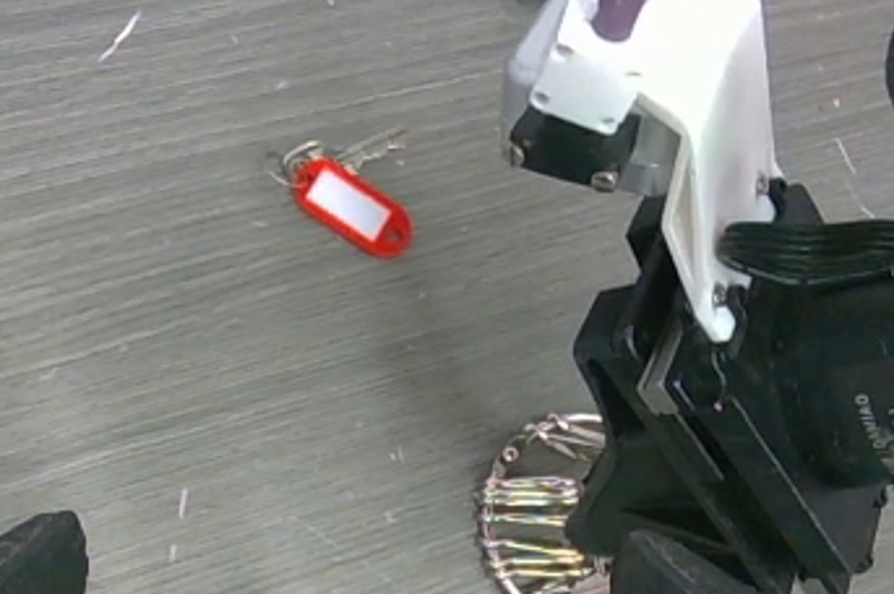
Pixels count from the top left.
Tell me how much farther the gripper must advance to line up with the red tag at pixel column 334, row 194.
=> Roughly 9.0 in
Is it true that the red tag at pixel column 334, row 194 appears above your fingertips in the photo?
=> Yes
